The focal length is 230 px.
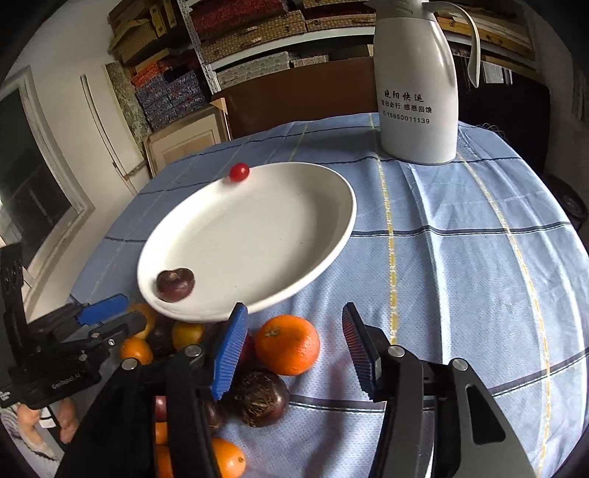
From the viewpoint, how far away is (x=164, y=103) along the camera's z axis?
104.1 centimetres

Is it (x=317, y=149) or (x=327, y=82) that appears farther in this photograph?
(x=327, y=82)

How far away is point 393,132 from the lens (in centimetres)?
29.3

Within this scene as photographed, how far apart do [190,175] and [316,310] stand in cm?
46.1

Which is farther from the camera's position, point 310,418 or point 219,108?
point 219,108

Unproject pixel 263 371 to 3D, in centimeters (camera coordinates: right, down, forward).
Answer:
(-2.3, 8.5, 14.1)

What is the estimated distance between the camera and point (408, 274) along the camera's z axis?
18.3 cm

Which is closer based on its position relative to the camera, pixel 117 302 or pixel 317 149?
pixel 117 302

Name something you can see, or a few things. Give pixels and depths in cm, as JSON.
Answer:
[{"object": "blue checked cloth", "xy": [460, 257], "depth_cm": 17.6}, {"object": "jug", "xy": [418, 85], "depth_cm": 20.9}, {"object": "plate", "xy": [258, 228], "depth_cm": 26.7}]

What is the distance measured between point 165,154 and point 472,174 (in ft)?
4.86

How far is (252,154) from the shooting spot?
0.46 meters

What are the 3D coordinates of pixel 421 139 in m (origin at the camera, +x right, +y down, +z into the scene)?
(0.184, -0.162, 0.266)

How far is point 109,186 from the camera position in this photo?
0.99 meters

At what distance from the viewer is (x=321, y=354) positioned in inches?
6.24

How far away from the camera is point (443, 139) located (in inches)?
9.98

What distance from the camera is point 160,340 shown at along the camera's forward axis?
173 mm

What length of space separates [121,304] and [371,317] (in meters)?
0.23

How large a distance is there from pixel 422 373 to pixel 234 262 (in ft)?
0.69
